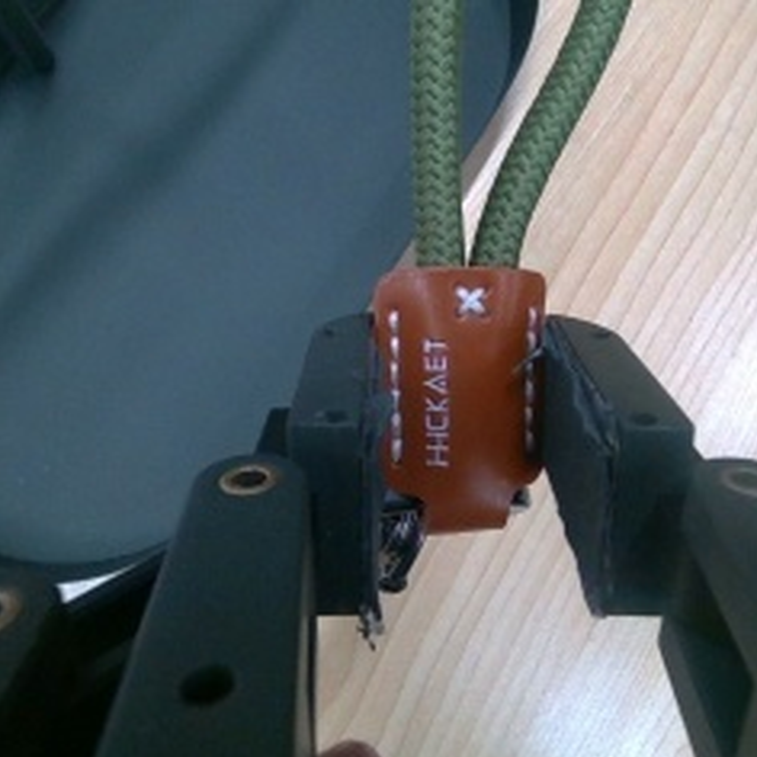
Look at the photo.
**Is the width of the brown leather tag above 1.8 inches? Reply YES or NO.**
NO.

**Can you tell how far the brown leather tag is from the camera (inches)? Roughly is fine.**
4

